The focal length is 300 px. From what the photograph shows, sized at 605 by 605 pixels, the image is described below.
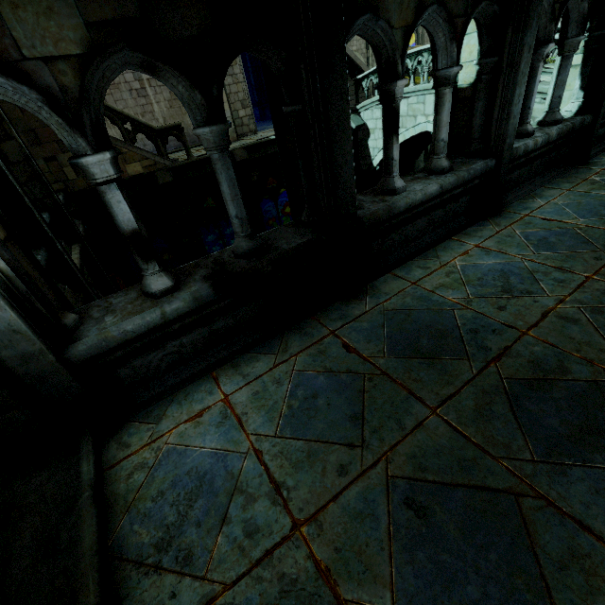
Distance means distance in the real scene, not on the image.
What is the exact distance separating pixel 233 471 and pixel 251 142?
13576 mm

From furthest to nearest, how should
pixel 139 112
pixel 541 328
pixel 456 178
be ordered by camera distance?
pixel 139 112 → pixel 456 178 → pixel 541 328

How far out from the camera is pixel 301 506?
212 centimetres

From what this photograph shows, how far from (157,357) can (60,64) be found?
2392mm

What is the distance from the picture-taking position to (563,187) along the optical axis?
18.5 feet

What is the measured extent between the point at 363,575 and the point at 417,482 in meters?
0.66

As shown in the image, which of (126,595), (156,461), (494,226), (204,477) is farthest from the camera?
(494,226)

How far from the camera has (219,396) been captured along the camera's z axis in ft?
9.98

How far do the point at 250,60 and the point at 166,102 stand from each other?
28.3ft

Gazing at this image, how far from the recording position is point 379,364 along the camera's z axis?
3.02m

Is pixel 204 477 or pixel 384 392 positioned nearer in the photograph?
pixel 204 477

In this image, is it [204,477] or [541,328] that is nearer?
[204,477]

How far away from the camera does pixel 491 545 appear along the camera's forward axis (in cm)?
178

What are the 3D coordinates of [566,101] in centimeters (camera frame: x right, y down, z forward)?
(531, -404, 608)

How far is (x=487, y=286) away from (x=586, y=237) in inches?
73.6

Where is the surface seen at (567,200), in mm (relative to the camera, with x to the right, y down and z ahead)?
(4530, -1736, 5168)

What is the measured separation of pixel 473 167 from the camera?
4457mm

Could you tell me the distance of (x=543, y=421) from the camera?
2.30 metres

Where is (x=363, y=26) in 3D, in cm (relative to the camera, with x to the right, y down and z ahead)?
(61, -273, 300)

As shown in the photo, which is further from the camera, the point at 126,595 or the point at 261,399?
the point at 261,399

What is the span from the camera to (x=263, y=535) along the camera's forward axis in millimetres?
2018

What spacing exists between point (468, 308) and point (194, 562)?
3395mm

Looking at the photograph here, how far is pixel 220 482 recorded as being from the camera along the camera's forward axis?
2.35 m
